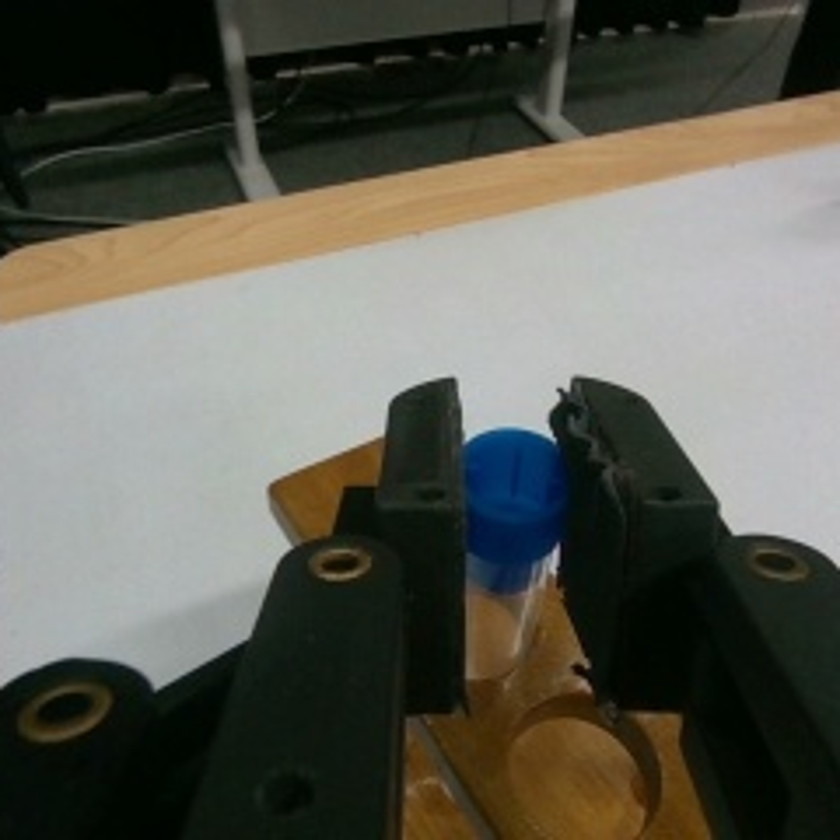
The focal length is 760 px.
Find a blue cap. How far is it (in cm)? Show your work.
Pixel: (509, 456)
Edge pixels: (516, 432), (516, 565)
Span in the image = 565 - 432 = 133 px
Real span ≈ 1.6 cm
Distance from the camera = focal length · real span / span in the image = 760 · 1.6 / 133 = 9.1 cm
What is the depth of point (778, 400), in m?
0.300
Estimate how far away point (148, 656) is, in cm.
21.5
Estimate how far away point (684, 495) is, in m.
0.076
